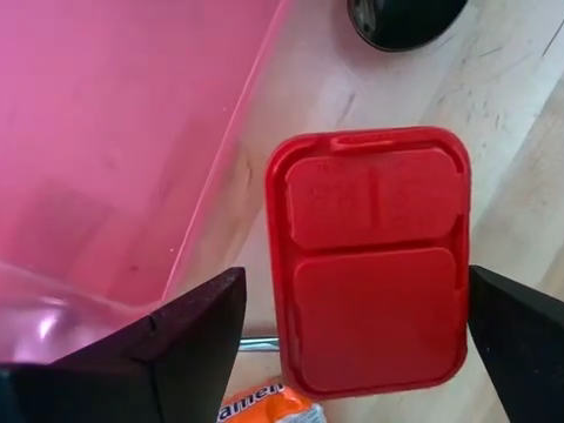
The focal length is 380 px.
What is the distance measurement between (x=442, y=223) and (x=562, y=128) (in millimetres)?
122

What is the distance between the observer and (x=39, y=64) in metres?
0.156

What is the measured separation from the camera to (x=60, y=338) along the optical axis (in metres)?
0.175

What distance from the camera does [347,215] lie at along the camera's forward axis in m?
0.084

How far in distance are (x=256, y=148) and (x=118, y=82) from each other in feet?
0.195

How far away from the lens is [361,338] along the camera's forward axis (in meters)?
0.088

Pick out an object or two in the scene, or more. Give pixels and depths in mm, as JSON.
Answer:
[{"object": "desk", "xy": [505, 141], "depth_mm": 159}, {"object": "pink tray", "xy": [95, 141], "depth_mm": 161}]

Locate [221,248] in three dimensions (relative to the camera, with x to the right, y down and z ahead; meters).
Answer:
(-0.026, 0.016, 0.168)

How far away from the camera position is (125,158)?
16.2 cm

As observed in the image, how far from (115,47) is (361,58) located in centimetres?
9.7

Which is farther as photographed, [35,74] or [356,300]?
[35,74]

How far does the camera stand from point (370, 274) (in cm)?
8.5

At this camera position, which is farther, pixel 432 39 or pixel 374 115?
pixel 374 115

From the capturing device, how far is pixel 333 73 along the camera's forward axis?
15.5 centimetres

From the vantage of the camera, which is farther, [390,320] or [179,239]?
[179,239]

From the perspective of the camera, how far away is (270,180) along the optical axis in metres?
0.084

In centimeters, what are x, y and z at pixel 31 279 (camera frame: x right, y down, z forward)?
(-10.6, 2.9, 17.1)

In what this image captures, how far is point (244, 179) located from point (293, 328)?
87 mm
